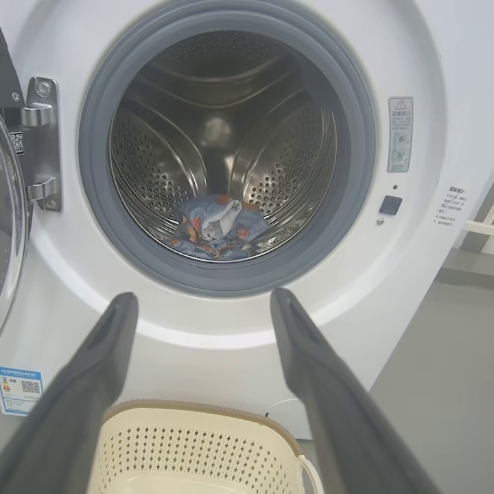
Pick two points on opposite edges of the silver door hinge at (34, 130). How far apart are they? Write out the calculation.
True span: about 12.8 cm
Edges: (32, 77), (38, 204)
Apparent span = sqrt((38 - 32)^2 + (204 - 77)^2) = 127 px
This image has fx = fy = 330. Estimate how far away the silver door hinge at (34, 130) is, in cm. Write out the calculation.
Depth = focal length * true span / apparent span = 330 * 12.8 / 127 = 33.3 cm
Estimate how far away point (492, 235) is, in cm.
138.2
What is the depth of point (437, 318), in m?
1.04
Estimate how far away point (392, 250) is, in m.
0.43
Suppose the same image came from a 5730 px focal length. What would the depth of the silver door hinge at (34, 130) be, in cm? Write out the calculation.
Depth = focal length * true span / apparent span = 5730 * 12.8 / 127 = 577.5 cm
